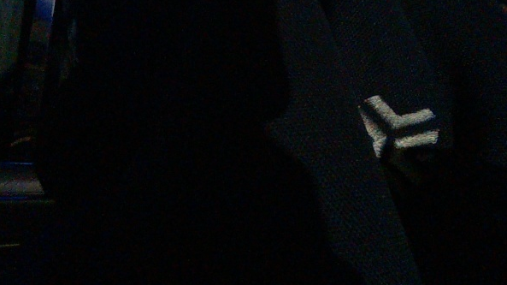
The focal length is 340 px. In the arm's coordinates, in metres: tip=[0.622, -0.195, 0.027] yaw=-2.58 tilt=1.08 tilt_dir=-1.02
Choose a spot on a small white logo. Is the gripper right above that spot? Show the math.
Small white logo: pixel (399, 132)
Where the gripper would land: (283, 174)
Error right in the picture ≈ 0.026 m
Error up in the picture ≈ 0.004 m
Picture right, in the arm's axes = (cos(yaw), sin(yaw)) = (cos(-2.58), sin(-2.58)) = (-0.846, -0.533)
Picture up, in the arm's axes = (-sin(yaw), cos(yaw)) = (0.533, -0.846)
Move = error right × picture right + error up × picture up = 0.026 × (-0.846, -0.533) + 0.004 × (0.533, -0.846) = (-0.020, -0.017) m
Goal = tip + move = (0.622, -0.195) + (-0.020, -0.017) = (0.602, -0.212) m
Distance to move = √((-0.020)² + (-0.017)²) = 0.026 m
Lined up (within 0.02 m)? 0.026 ≥ 0.02, so no
